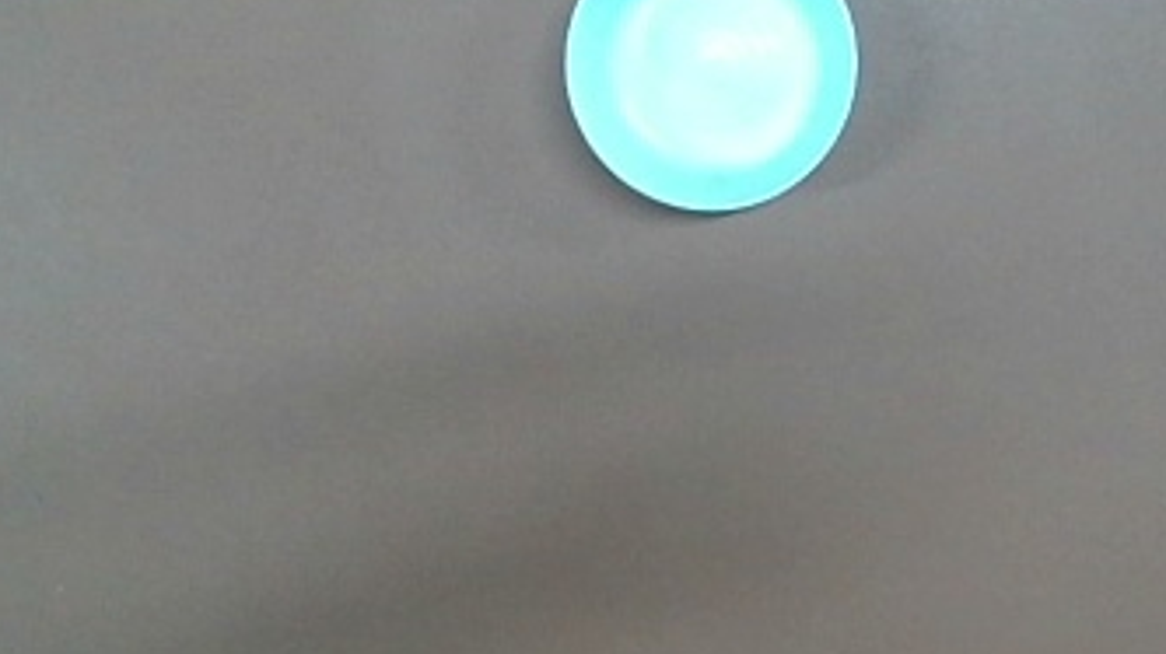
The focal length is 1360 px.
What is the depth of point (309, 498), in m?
0.639
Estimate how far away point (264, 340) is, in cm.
62.8
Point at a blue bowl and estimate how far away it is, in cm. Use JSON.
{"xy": [712, 64], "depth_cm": 59.4}
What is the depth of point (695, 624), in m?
0.644
